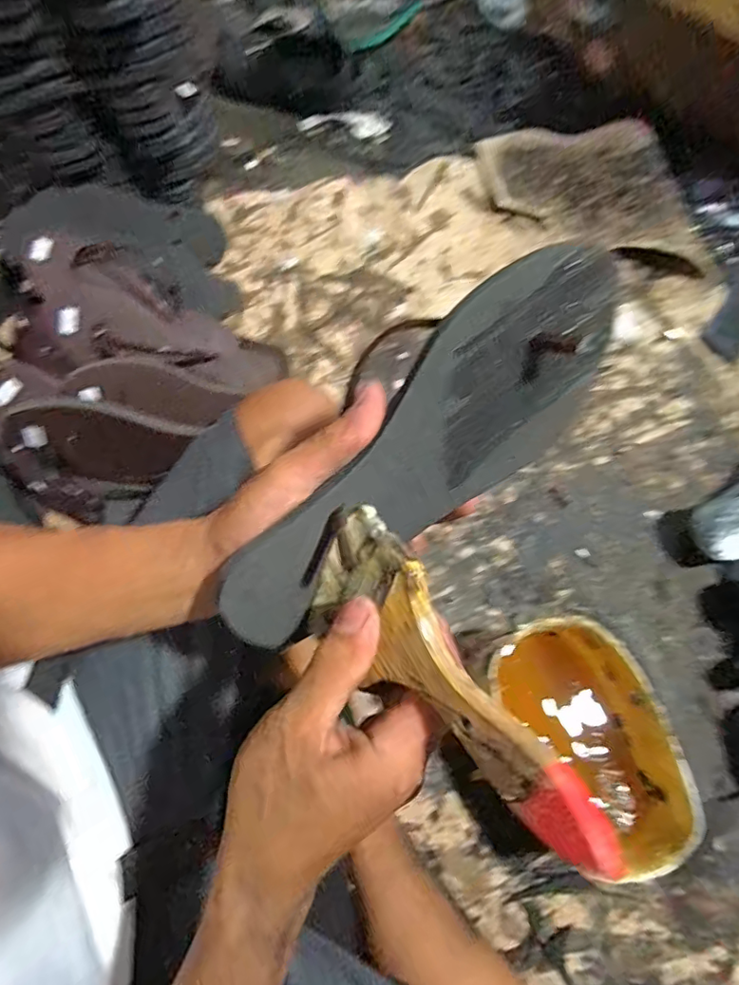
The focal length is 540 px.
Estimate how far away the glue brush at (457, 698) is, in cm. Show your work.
Edges: (335, 514), (609, 879)
True size across the view ≈ 19.2 cm
Apparent size = √((609 - 335)² + (879 - 514)²) = 456 px
Distance from the camera = focal length × true size / apparent size = 540 × 19.2 / 456 = 22.7 cm
